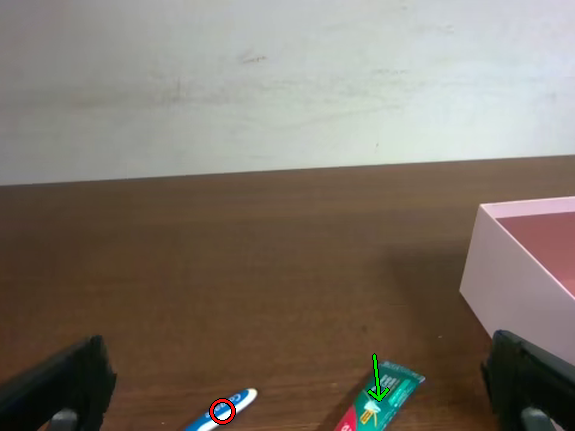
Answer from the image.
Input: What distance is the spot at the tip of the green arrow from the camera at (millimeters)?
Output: The spot at the tip of the green arrow appears at a camera distance of 255mm.
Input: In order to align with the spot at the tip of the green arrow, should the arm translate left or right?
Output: Horizontally, the spot at the tip of the green arrow is offset from the gripper to the right.
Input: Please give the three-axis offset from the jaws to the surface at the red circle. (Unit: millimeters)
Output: The fingertips will meet the surface at the red circle after a gripper-frame move of 51mm to the left, 156mm down and 102mm forward.
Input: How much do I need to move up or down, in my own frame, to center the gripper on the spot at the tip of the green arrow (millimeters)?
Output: In the tool frame, the spot at the tip of the green arrow's up/down displacement from the approach line is 148mm down.
